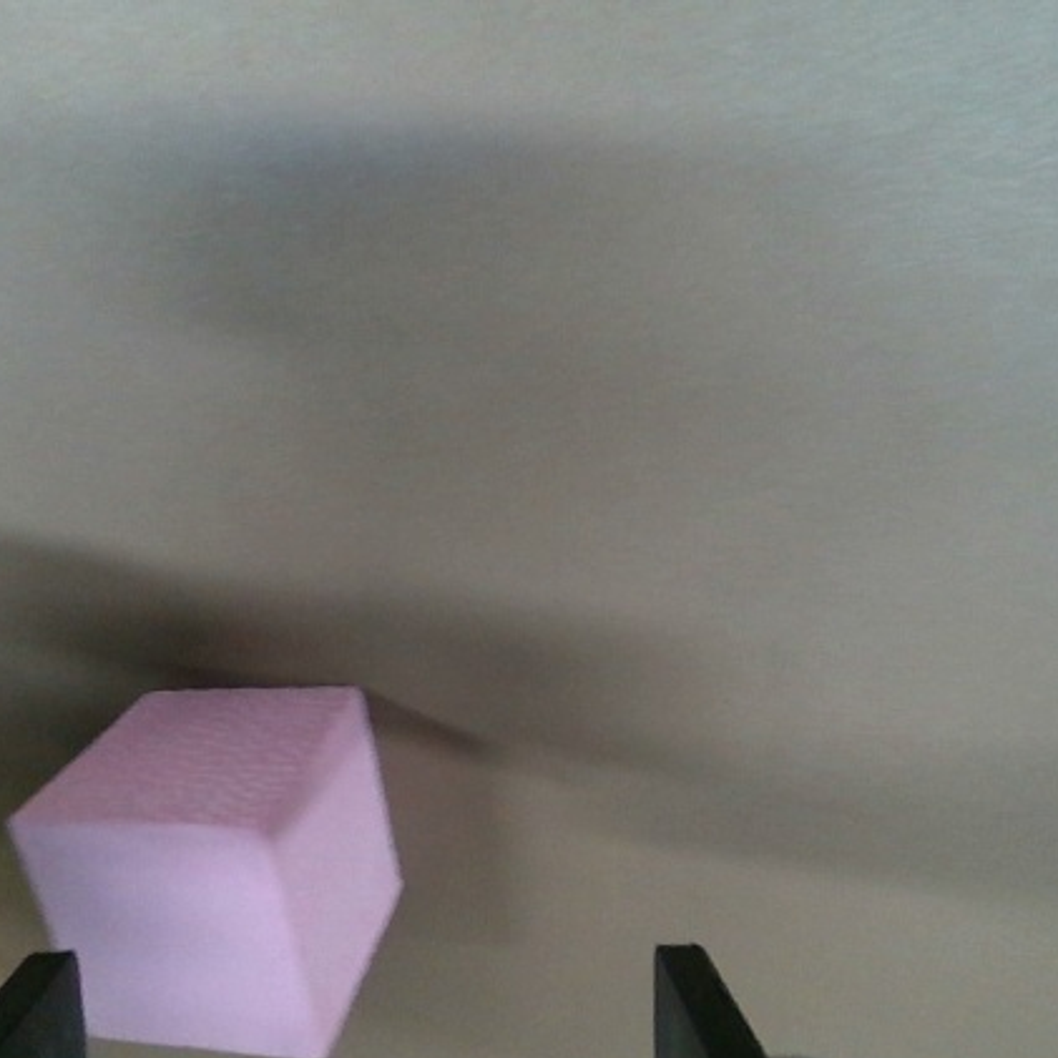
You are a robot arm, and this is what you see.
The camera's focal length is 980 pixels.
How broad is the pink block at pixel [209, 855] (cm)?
It's about 8.9 centimetres across.
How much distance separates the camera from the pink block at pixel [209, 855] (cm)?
19.2 centimetres from the camera.
